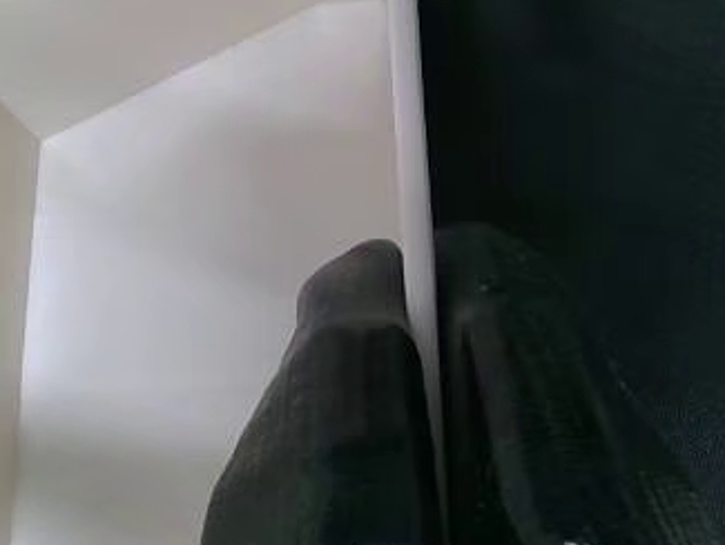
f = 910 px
how far between the spot at (103, 331) and the spot at (201, 249)
Use cm. A rough figure will do. Answer in a sentence.
Taking depth into account, the spot at (103, 331) and the spot at (201, 249) are 2 cm apart.
Along the viewing direction, how far away is the spot at (201, 249)? Use cm. A rough figure will do. Answer in a sentence.
Measured from the camera, the spot at (201, 249) is 14 cm away.
How much distance separates the camera from the spot at (103, 331)? Use cm. A rough figure will do. Answer in a sentence.
From the viewpoint of this photo, the spot at (103, 331) is 13 cm away.
